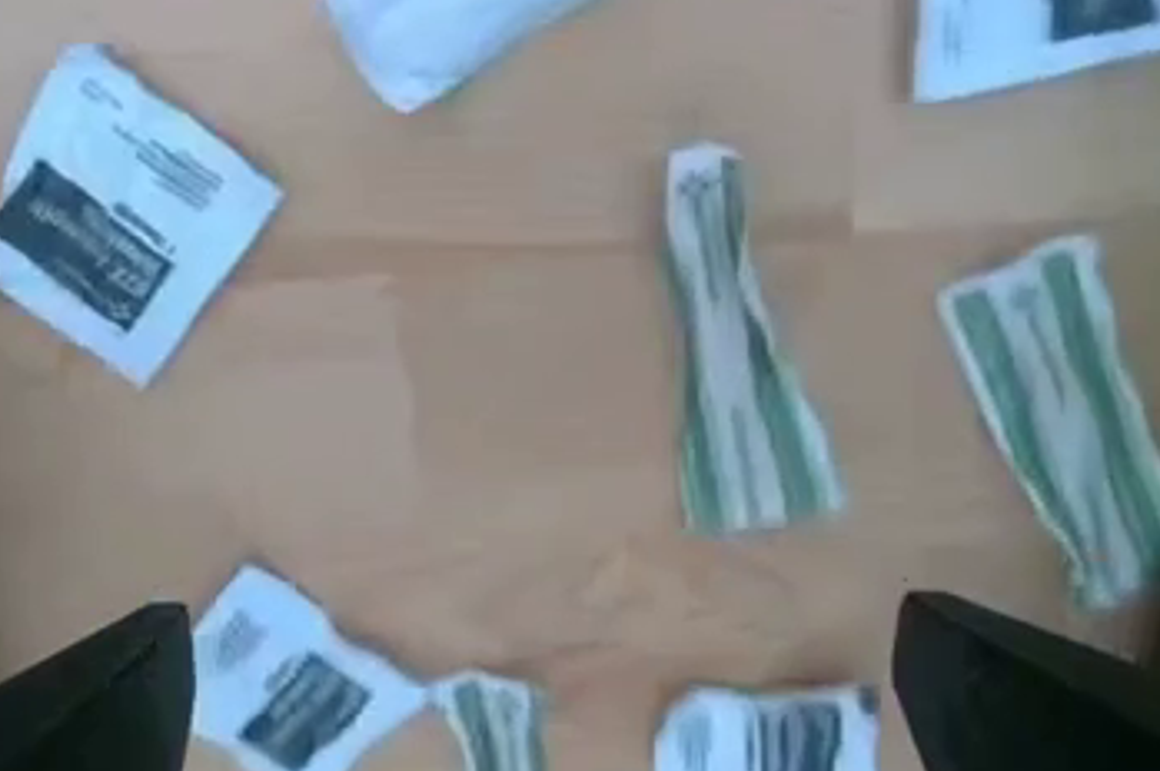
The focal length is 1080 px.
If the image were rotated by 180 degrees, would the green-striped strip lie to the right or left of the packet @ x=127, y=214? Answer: Left.
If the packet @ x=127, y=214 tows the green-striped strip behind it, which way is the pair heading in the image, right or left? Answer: Left.
